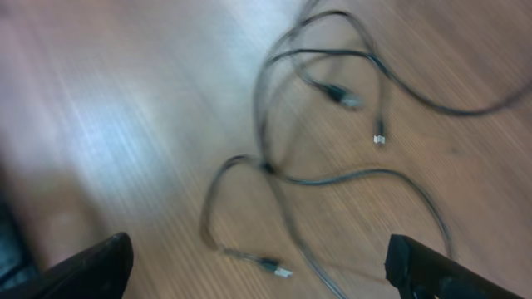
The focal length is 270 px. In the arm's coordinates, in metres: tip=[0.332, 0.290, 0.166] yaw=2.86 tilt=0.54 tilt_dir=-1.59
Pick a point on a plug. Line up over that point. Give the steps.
Plug: at (338, 94)
Where the gripper would land: (291, 199)
Gap right in the picture ≈ 0.048 m
Gap up in the picture ≈ 0.104 m
Picture right, in the arm's axes = (cos(yaw), sin(yaw)) = (cos(2.86), sin(2.86)) = (-0.961, 0.278)
Picture up, in the arm's axes = (-sin(yaw), cos(yaw)) = (-0.278, -0.961)
Move = gap right × picture right + gap up × picture up = 0.048 × (-0.961, 0.278) + 0.104 × (-0.278, -0.961) = (-0.075, -0.087) m
Target = tip + move = (0.332, 0.290) + (-0.075, -0.087) = (0.257, 0.203) m
Distance to move = √((-0.075)² + (-0.087)²) = 0.115 m
Lined up already (within 0.02 m)? 0.115 ≥ 0.02, so no
